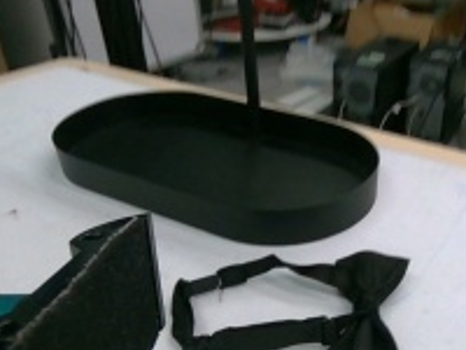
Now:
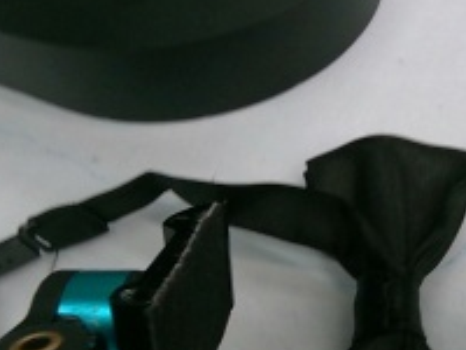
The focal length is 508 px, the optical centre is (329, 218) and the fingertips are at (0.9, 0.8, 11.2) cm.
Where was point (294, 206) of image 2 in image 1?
[329, 271]
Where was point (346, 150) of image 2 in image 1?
[352, 252]
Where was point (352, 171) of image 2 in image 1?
[354, 261]
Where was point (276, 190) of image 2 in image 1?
[322, 265]
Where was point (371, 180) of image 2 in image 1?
[361, 264]
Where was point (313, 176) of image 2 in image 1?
[338, 262]
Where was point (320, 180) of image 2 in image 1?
[340, 264]
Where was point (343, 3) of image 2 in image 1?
[355, 203]
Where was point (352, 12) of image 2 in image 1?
[359, 207]
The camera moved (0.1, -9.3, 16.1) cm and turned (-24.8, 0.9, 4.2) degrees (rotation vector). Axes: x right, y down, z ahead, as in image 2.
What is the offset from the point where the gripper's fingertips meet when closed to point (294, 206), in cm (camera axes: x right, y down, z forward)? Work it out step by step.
In image 1: (329, 271)
Lens distortion: small
With the camera's turn undone = (329, 271) rotated by (24.8, -0.9, -4.2) degrees = (316, 45)
Parallax in y = 45 − 206 = -161 px
Pixels from centre = 45 − 218 = -173 px
Depth = (focal length × move down − pixels from centre × move ahead) ÷ parallax = (508 × (-9.3) − (-173) × 16.1) ÷ (-161) = (-4724.4 − (-2785.3)) ÷ (-161) = -1939.1 ÷ (-161) = 12.0 cm
Right of the camera = (x − centre x) × depth ÷ focal length = (294 − 329) × 12.0 ÷ 508 = -0.8 cm
Down from the camera = (y − centre y) × depth ÷ focal length = (206 − 218) × 12.0 ÷ 508 = -0.3 cm
Offset = (right, down, depth) − fingertips = (-0.8, -0.3, 12.0) − (0.9, 0.8, 11.2) = (-1.7, -1.1, 0.8) cm
If I closed now, would that point be between the fingertips? maybe
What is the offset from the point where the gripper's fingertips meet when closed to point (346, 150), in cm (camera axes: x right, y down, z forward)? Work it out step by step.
In image 1: (352, 252)
Lens distortion: small
With the camera's turn undone = (352, 252) rotated by (24.8, -0.9, -4.2) degrees = (339, 22)
Parallax in y = 22 − 150 = -128 px
Pixels from centre = 22 − 218 = -196 px
Depth = (focal length × move down − pixels from centre × move ahead) ÷ parallax = (508 × (-9.3) − (-196) × 16.1) ÷ (-128) = (-4724.4 − (-3155.6)) ÷ (-128) = -1568.8 ÷ (-128) = 12.3 cm
Right of the camera = (x − centre x) × depth ÷ focal length = (346 − 329) × 12.3 ÷ 508 = 0.4 cm
Down from the camera = (y − centre y) × depth ÷ focal length = (150 − 218) × 12.3 ÷ 508 = -1.6 cm
Offset = (right, down, depth) − fingertips = (0.4, -1.6, 12.3) − (0.9, 0.8, 11.2) = (-0.5, -2.4, 1.1) cm
If I closed now, would that point be between the fingertips? no
